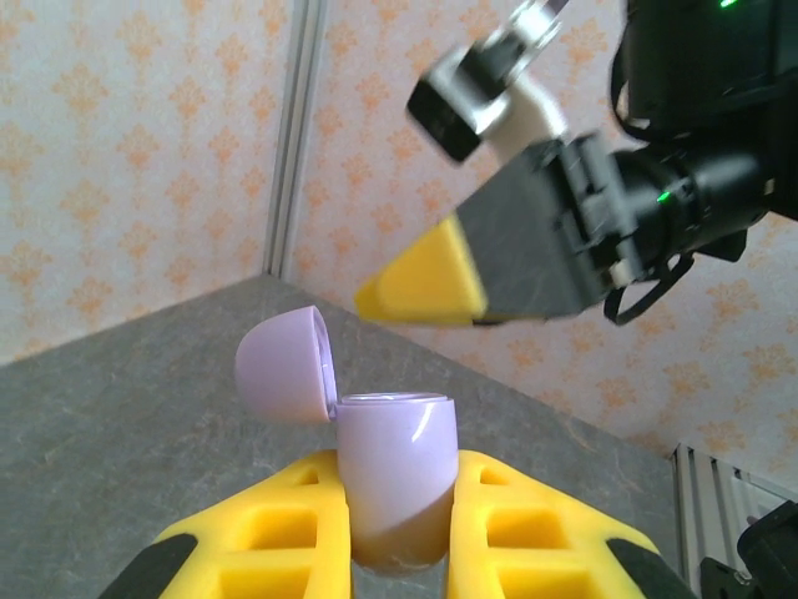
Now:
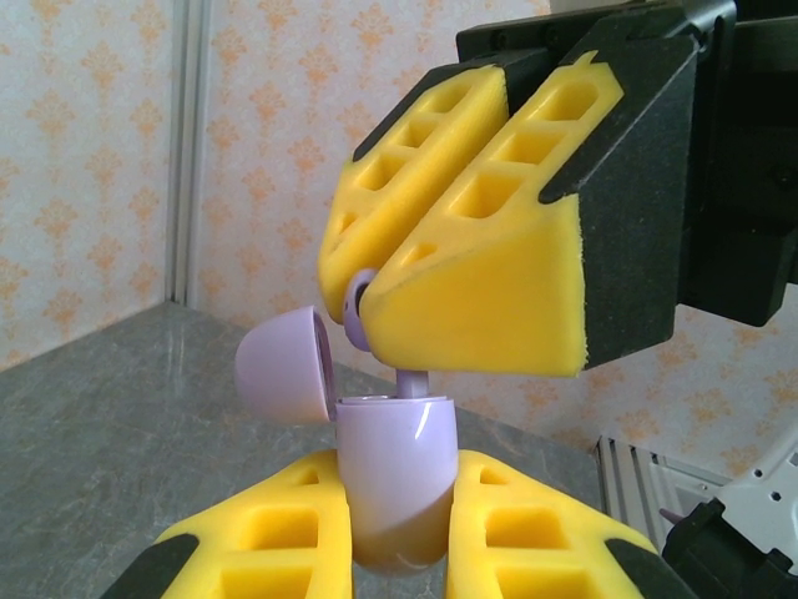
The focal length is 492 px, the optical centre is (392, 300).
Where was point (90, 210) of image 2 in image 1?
[209, 185]
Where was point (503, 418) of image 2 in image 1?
[576, 415]
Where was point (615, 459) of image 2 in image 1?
[693, 469]
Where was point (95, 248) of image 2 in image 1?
[209, 220]
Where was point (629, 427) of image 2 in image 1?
[711, 438]
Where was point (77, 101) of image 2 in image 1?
[209, 87]
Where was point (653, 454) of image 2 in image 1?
[737, 469]
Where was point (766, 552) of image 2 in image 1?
out of view
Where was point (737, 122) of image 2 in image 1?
moved
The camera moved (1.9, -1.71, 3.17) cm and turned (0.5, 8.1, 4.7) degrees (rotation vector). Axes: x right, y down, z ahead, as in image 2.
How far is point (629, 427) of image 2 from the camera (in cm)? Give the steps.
Match in image 1: (711, 438)
Lens distortion: small
With the camera's turn undone = (711, 438) rotated by (-0.5, -8.1, -4.7) degrees = (630, 410)
Shift in y = 410 − 427 = -17 px
Pixels from centre = 410 − 300 = 110 px
Depth = (focal length × move down − pixels from centre × move ahead) ÷ shift = (492 × (-1.71) − 110 × 3.17) ÷ (-17) = (-841.32 − 348.7) ÷ (-17) = -1190.02 ÷ (-17) = 70.0 cm
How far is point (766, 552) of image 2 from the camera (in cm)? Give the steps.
Match in image 1: out of view, so can't triangulate
Depth by eye ≈ 33.8 cm
